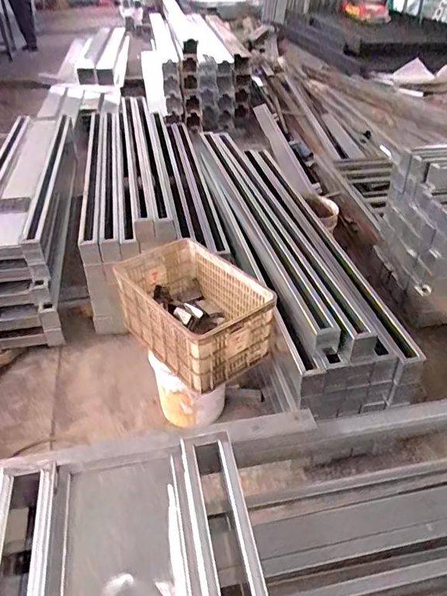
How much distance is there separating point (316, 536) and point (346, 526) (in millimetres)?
58

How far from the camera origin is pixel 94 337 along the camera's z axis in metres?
2.48

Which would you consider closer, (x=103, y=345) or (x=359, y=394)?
(x=359, y=394)

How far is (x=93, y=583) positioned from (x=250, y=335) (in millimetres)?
1055

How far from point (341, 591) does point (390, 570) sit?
0.291 feet

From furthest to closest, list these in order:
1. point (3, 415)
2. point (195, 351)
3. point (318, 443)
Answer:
1. point (3, 415)
2. point (195, 351)
3. point (318, 443)

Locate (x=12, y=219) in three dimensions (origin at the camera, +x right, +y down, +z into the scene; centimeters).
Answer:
(-110.6, -40.8, 246.9)

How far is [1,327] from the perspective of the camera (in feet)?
7.37

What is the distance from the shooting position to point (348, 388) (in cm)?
153.0

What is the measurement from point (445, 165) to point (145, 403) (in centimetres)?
188.9

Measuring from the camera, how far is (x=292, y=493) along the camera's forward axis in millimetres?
821

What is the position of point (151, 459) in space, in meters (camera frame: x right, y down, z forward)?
(-0.119, 0.270, 0.771)

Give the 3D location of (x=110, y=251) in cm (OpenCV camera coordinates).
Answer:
(-52.4, -21.3, 217.6)

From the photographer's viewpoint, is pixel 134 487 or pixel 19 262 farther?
pixel 19 262

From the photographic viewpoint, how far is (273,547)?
0.76 meters

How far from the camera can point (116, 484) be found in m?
0.73

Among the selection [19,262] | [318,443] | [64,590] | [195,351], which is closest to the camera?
[64,590]

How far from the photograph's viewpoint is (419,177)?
240.5 centimetres

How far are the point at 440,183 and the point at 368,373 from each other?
1.33 meters

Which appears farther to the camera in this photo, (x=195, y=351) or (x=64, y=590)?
(x=195, y=351)

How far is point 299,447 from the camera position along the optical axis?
872 millimetres

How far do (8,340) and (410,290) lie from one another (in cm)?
205.3

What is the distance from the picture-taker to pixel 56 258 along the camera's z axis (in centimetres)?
224.7
